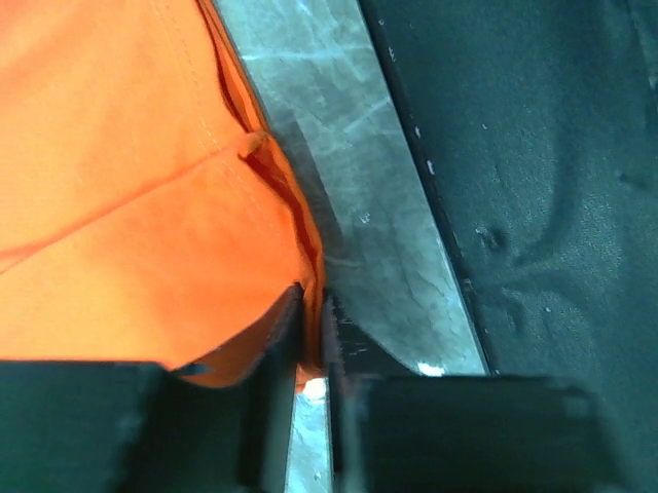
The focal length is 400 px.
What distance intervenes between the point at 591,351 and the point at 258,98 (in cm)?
14.0

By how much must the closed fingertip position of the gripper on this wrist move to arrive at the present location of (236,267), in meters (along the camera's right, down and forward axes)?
(-0.029, -0.011, 0.006)

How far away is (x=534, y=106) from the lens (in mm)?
116

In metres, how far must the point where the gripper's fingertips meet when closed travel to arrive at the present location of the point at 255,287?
0.023

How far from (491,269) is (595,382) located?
48mm

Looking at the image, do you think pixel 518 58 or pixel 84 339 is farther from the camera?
pixel 84 339

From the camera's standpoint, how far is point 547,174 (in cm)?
11.9

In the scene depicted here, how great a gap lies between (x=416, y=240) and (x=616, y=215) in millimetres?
58

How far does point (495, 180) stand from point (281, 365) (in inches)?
3.36

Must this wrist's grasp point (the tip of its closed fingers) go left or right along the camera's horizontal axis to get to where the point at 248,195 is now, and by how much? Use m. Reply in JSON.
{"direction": "left", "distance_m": 0.023}

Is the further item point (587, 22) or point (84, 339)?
point (84, 339)

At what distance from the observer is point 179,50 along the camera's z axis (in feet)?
0.478

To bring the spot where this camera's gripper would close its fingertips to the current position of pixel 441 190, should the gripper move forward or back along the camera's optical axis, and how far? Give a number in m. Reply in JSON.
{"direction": "back", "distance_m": 0.018}

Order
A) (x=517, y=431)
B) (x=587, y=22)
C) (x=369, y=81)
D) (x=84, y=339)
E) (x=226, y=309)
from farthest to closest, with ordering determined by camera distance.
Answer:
(x=84, y=339) → (x=226, y=309) → (x=369, y=81) → (x=587, y=22) → (x=517, y=431)

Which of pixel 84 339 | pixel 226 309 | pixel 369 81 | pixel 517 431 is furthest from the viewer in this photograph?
pixel 84 339

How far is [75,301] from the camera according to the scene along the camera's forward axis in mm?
183

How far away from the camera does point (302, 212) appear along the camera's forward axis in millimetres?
144

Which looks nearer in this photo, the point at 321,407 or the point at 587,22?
the point at 587,22

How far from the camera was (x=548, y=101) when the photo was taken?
11.4 cm

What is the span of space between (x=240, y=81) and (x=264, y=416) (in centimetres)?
11.5

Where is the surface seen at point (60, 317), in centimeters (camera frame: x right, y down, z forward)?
(-12.6, 3.2, 18.8)

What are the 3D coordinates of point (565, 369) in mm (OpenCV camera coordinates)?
(78, 39, 130)

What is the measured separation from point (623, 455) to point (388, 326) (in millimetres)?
86

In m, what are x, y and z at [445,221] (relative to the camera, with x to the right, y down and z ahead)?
(0.039, -0.009, 0.133)

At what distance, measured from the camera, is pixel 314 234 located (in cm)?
14.6

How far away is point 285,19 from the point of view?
0.135 metres

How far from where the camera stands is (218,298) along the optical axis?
0.161 m
